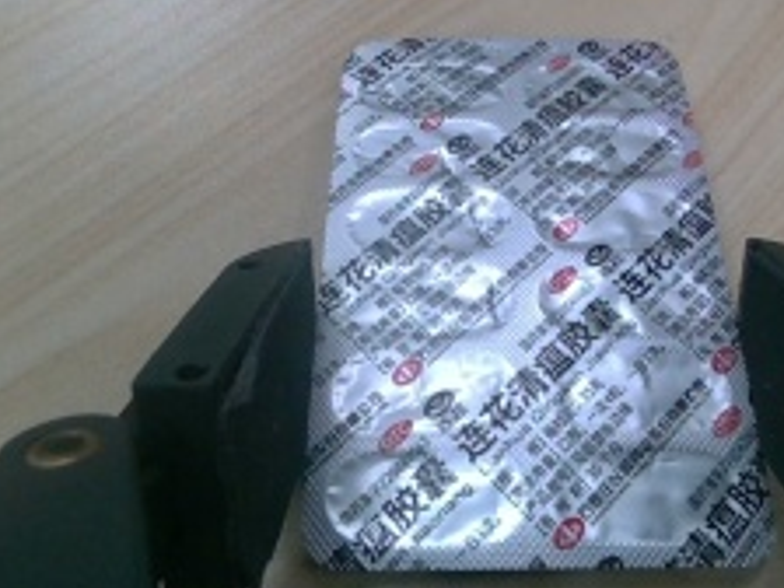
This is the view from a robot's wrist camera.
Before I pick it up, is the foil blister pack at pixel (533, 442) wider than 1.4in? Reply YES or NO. YES
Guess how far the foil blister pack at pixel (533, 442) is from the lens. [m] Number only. 0.085
